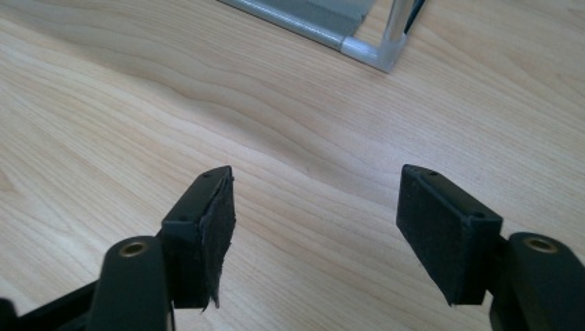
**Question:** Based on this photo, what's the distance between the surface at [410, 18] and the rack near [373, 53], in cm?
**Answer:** Looks like 4.5 centimetres.

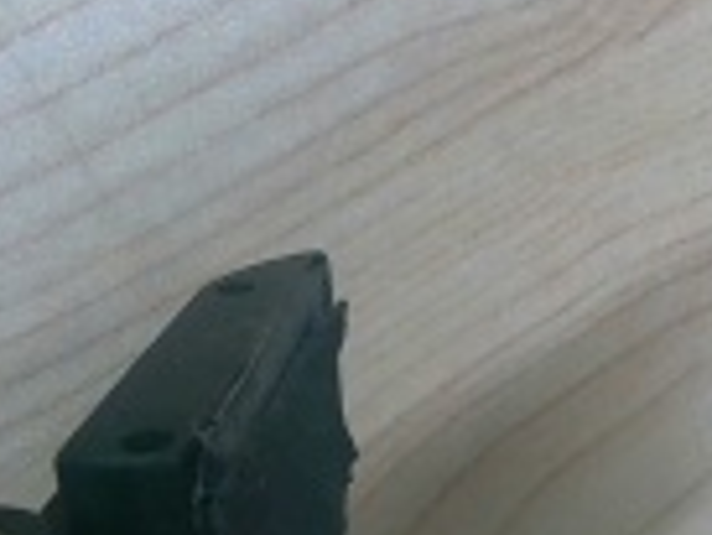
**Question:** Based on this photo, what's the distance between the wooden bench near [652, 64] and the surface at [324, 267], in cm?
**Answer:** Looks like 4.8 centimetres.

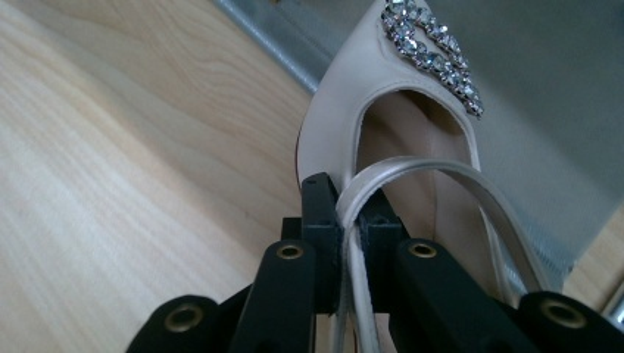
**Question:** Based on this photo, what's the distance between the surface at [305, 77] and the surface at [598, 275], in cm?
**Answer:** Looks like 20.1 centimetres.

